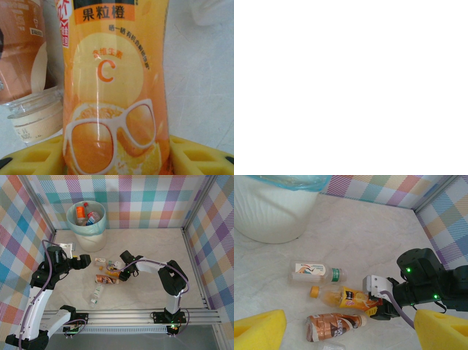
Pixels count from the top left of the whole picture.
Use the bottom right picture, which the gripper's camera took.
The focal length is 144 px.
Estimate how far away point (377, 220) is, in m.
0.68
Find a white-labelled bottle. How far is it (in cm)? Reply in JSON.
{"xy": [312, 271], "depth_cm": 36.9}
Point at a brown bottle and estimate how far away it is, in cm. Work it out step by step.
Location: (333, 326)
Edges: (334, 313), (336, 336)
Span in the image = √((336 - 334)² + (336 - 313)²) = 23 px
Actual span ≈ 5.2 cm
Depth = focal length × actual span / span in the image = 144 × 5.2 / 23 = 32.6 cm
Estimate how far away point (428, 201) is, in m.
0.84
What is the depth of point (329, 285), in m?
0.41
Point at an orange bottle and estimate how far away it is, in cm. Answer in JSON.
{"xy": [345, 299], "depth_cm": 36.8}
